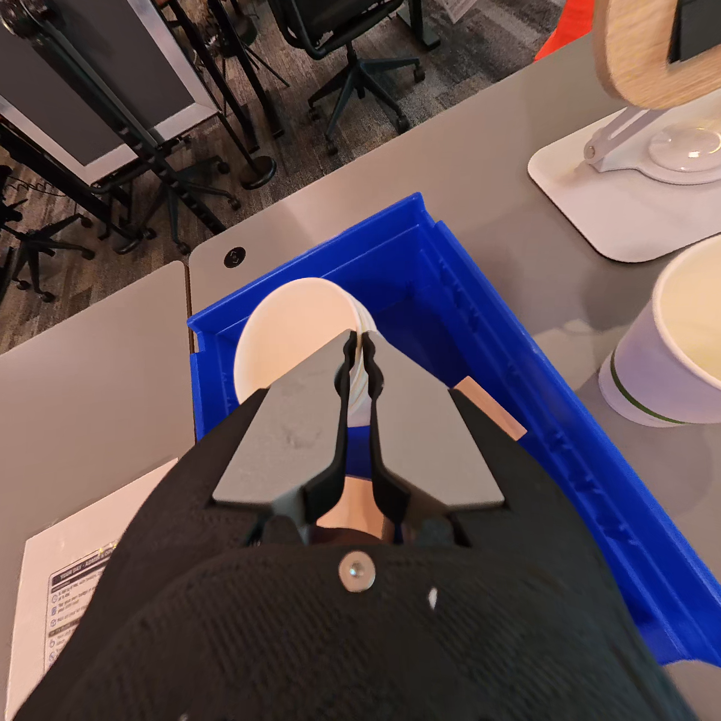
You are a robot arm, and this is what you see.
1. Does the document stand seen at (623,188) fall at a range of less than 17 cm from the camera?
no
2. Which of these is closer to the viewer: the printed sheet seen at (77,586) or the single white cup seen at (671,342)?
the single white cup
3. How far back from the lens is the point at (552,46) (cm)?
111.8 cm
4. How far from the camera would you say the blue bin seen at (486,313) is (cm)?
19.2 cm
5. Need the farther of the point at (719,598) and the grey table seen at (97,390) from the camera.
the grey table seen at (97,390)
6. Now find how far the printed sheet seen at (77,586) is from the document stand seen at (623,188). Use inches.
25.8 in
